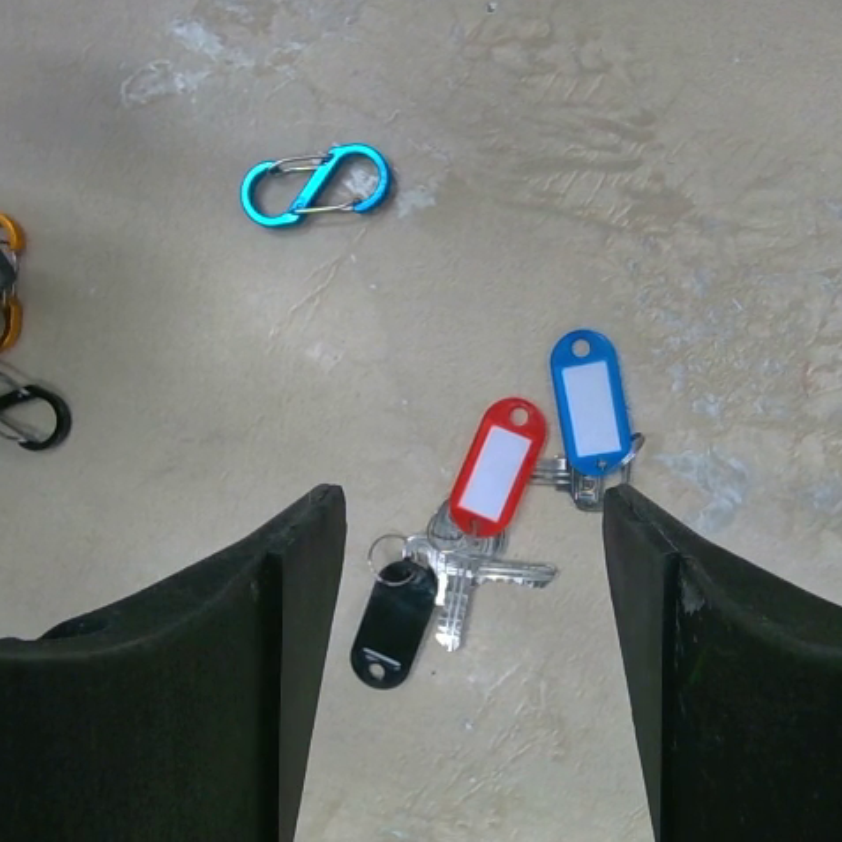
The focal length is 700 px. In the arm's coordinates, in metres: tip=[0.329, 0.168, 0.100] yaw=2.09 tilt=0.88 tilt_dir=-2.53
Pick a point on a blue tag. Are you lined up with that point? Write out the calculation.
Blue tag: pixel (585, 360)
Going straight down, the gripper lands at: (504, 470)
Gap right in the picture ~ 0.027 m
Gap up in the picture ~ 0.037 m
Picture right, in the arm's axes = (cos(yaw), sin(yaw)) = (cos(2.09), sin(2.09)) = (-0.496, 0.868)
Picture up, in the arm's axes = (-sin(yaw), cos(yaw)) = (-0.868, -0.496)
Move = gap right * picture right + gap up * picture up = 0.027 * (-0.496, 0.868) + 0.037 * (-0.868, -0.496) = (-0.046, 0.005) m
New position = tip + move = (0.329, 0.168) + (-0.046, 0.005) = (0.283, 0.173) m
Distance to move = sqrt((-0.046)**2 + 0.005**2) = 0.046 m
Lined up (within 0.02 m)? 0.046 >= 0.02, so no
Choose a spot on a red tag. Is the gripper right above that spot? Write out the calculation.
Red tag: pixel (511, 435)
Going straight down, the gripper lands at: (504, 470)
Gap right in the picture ~ 0.002 m
Gap up in the picture ~ 0.013 m
Picture right, in the arm's axes = (cos(yaw), sin(yaw)) = (cos(2.09), sin(2.09)) = (-0.496, 0.868)
Picture up, in the arm's axes = (-sin(yaw), cos(yaw)) = (-0.868, -0.496)
Move = gap right * picture right + gap up * picture up = 0.002 * (-0.496, 0.868) + 0.013 * (-0.868, -0.496) = (-0.012, -0.005) m
New position = tip + move = (0.329, 0.168) + (-0.012, -0.005) = (0.317, 0.163) m
Distance to move = sqrt((-0.012)**2 + (-0.005)**2) = 0.013 m
Lined up (within 0.02 m)? 0.013 < 0.02, so yes
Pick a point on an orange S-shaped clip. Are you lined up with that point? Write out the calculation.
Orange S-shaped clip: pixel (9, 304)
Going straight down, the gripper lands at: (504, 470)
Gap right in the picture ~ -0.181 m
Gap up in the picture ~ 0.061 m
Picture right, in the arm's axes = (cos(yaw), sin(yaw)) = (cos(2.09), sin(2.09)) = (-0.496, 0.868)
Picture up, in the arm's axes = (-sin(yaw), cos(yaw)) = (-0.868, -0.496)
Move = gap right * picture right + gap up * picture up = -0.181 * (-0.496, 0.868) + 0.061 * (-0.868, -0.496) = (0.037, -0.187) m
New position = tip + move = (0.329, 0.168) + (0.037, -0.187) = (0.366, -0.019) m
Distance to move = sqrt(0.037**2 + (-0.187)**2) = 0.191 m
Lined up (within 0.02 m)? 0.191 >= 0.02, so no
